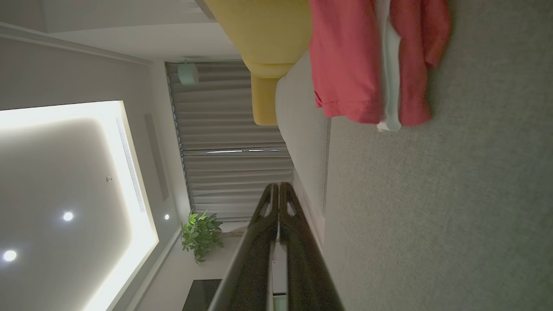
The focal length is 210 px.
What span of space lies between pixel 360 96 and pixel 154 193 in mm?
3910

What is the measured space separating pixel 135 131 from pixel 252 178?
1995 mm

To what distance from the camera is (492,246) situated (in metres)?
0.107

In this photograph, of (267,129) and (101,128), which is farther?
(267,129)

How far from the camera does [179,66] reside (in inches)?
112.80

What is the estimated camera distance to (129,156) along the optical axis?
2892mm

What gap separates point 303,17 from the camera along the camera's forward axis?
0.534m

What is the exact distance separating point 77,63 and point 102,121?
68.6 cm

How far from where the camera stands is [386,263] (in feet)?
0.651

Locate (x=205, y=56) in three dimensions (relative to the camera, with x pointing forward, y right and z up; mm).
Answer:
(2942, -993, 1620)

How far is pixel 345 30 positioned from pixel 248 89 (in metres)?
3.580

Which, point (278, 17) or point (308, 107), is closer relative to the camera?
point (278, 17)

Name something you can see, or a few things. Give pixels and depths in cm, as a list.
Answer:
- garment [354, 65]: 15.7 cm

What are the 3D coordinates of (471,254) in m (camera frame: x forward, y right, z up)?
(0.119, 0.113, -0.048)

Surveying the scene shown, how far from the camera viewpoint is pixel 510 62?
95 millimetres

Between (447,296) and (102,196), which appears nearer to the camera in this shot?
(447,296)

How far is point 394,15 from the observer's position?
137 mm

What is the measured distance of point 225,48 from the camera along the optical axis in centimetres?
243.7
